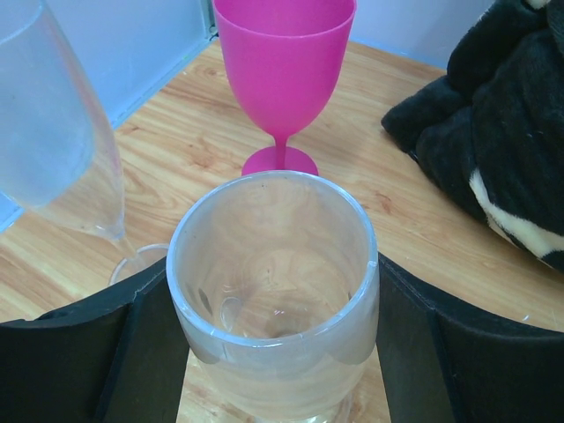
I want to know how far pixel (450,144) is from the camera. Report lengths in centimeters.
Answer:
29.6 centimeters.
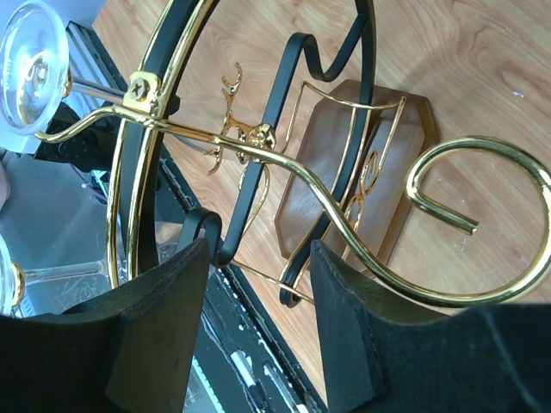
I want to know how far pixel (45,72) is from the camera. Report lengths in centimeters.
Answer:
17.7 centimeters.
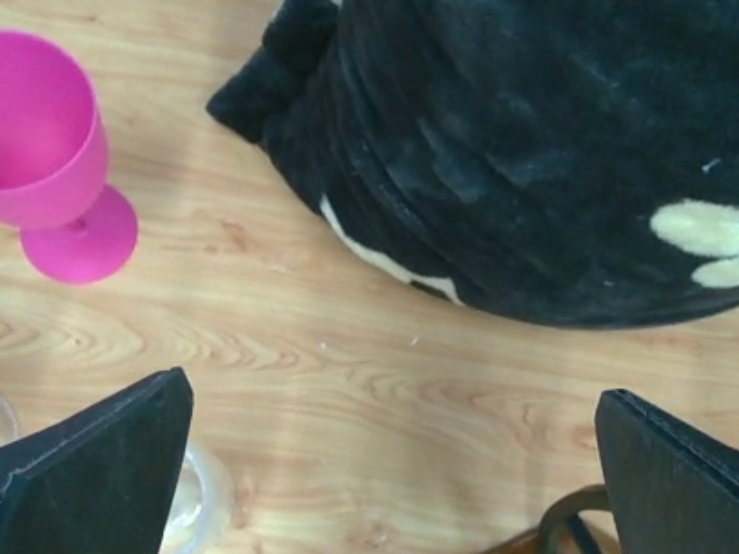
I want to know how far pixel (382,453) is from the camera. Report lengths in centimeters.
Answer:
47.6 centimeters.
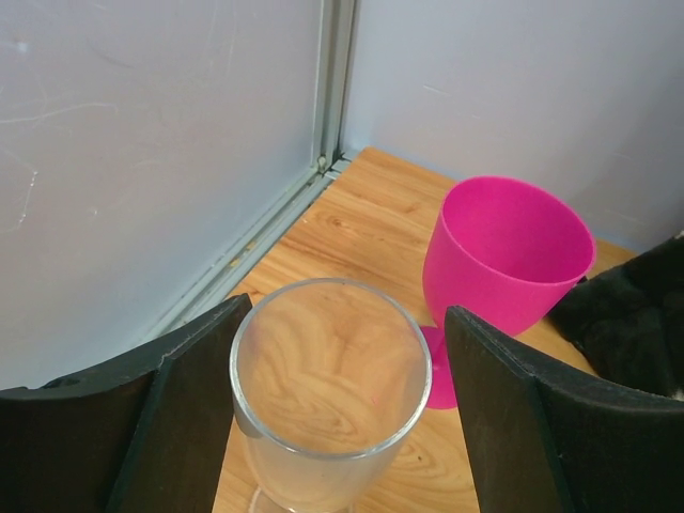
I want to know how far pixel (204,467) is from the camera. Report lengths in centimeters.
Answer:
10.7 centimeters.
